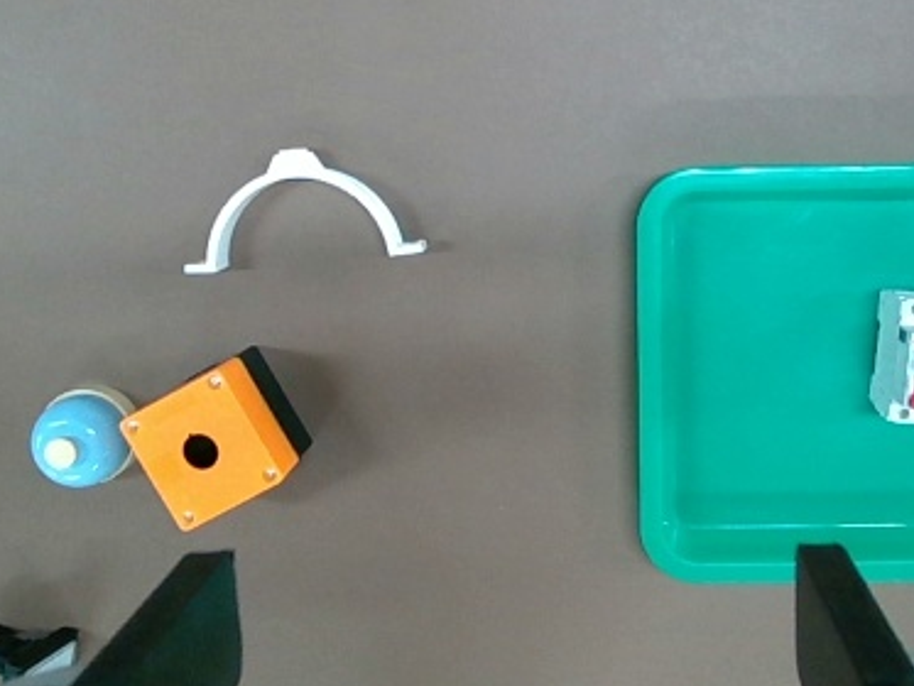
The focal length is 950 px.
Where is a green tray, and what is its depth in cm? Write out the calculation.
Location: (765, 263)
Opposite edges: (912, 165), (912, 579)
Apparent size = 579 − 165 = 414 px
Real size ≈ 26.2 cm
Distance = focal length × real size ÷ apparent size = 950 × 26.2 ÷ 414 = 60.1 cm
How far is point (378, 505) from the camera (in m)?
0.628
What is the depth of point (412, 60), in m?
0.595
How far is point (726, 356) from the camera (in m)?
0.612
